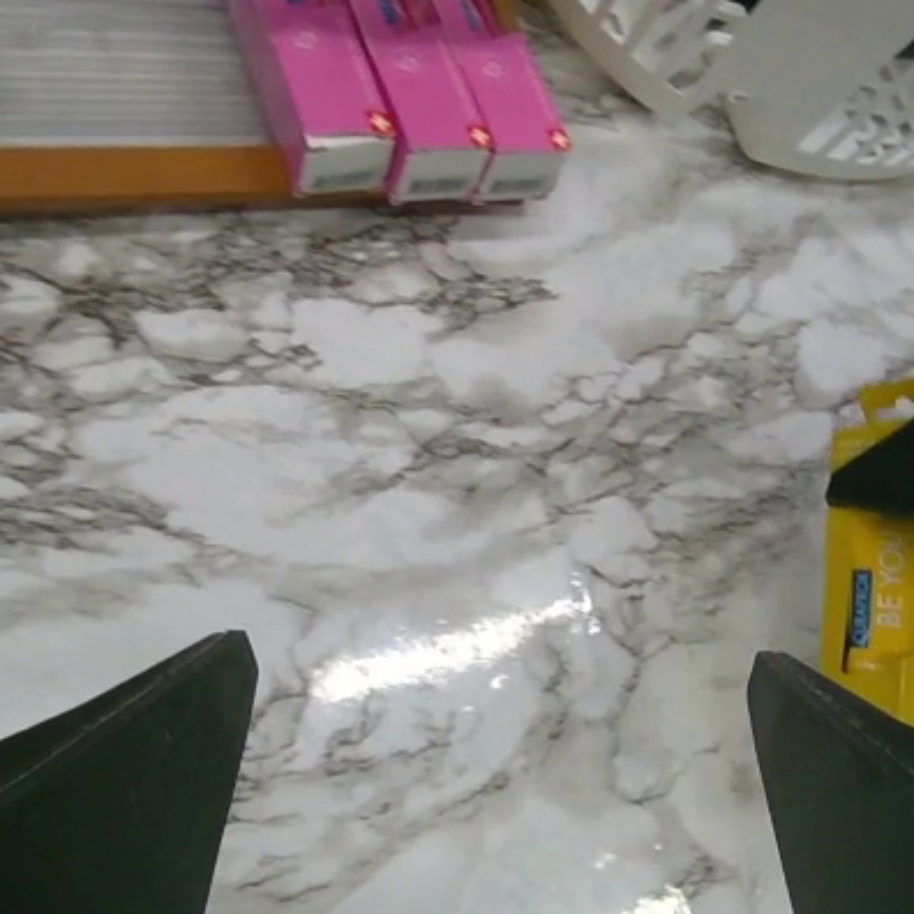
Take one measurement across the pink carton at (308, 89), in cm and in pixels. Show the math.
True span ≈ 4.4 cm
Endpoints: (264, 107), (370, 66)
Apparent span = sqrt((370 - 264)^2 + (107 - 66)^2) = 114 px
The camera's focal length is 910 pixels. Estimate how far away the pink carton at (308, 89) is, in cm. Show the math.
Distance = focal length * true span / apparent span = 910 * 4.4 / 114 = 35.1 cm
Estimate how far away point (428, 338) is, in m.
0.39
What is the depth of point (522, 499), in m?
0.38
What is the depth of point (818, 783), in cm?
11.3
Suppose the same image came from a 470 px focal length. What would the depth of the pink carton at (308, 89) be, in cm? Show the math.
Distance = focal length * true span / apparent span = 470 * 4.4 / 114 = 18.1 cm
